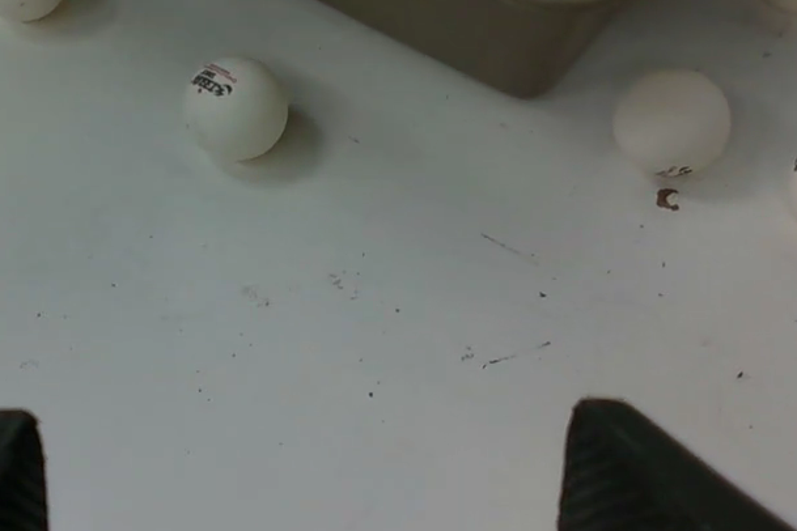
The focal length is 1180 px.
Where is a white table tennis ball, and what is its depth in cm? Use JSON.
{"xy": [233, 94], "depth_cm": 43.4}
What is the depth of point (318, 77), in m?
0.48
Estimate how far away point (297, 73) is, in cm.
48.7
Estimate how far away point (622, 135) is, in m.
0.43
